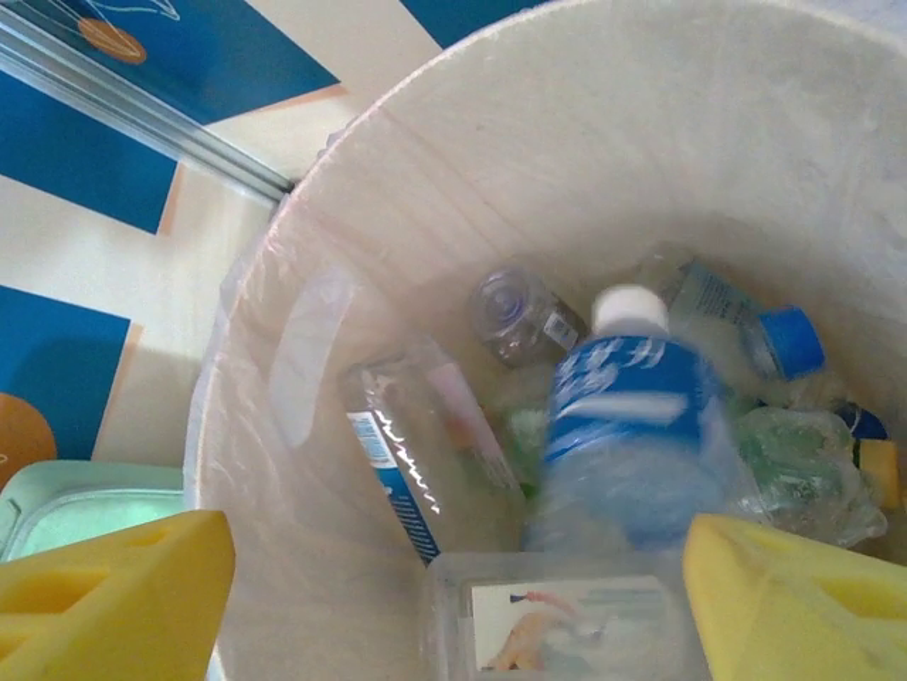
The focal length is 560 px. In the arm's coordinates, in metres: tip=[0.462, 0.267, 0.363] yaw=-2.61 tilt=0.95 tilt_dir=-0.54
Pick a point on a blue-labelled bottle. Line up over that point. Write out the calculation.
Blue-labelled bottle: pixel (622, 426)
Spot straight below the gripper: (650, 536)
Error right in the picture ~ -0.003 m
Error up in the picture ~ 0.037 m
Picture right, in the arm's axes = (cos(yaw), sin(yaw)) = (cos(-2.61), sin(-2.61)) = (-0.862, -0.507)
Picture up, in the arm's axes = (-sin(yaw), cos(yaw)) = (0.507, -0.862)
Move = error right * picture right + error up * picture up = -0.003 * (-0.862, -0.507) + 0.037 * (0.507, -0.862) = (0.021, -0.030) m
New position = tip + move = (0.462, 0.267) + (0.021, -0.030) = (0.483, 0.237) m
Distance to move = sqrt(0.021**2 + (-0.030)**2) = 0.037 m
Lined up before the move (within 0.02 m)? 0.037 >= 0.02, so no
